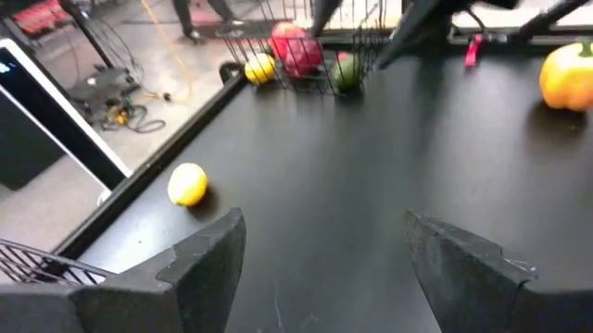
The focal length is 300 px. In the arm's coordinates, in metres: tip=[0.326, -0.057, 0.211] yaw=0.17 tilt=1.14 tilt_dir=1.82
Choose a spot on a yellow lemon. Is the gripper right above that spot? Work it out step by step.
Yellow lemon: at (188, 180)
Spot straight below the gripper: below the picture
Gap right in the picture: about -0.201 m
Gap up in the picture: about 0.221 m
Picture right, in the arm's axes = (cos(yaw), sin(yaw)) = (cos(0.17), sin(0.17)) = (0.986, 0.169)
Picture up, in the arm's axes = (-sin(yaw), cos(yaw)) = (-0.169, 0.986)
Move = gap right * picture right + gap up * picture up = -0.201 * (0.986, 0.169) + 0.221 * (-0.169, 0.986) = (-0.236, 0.184) m
Goal = tip + move = (0.326, -0.057) + (-0.236, 0.184) = (0.090, 0.127) m
Distance to move = sqrt((-0.236)^2 + 0.184^2) = 0.299 m
Lined up (within 0.02 m)? 0.299 >= 0.02, so no
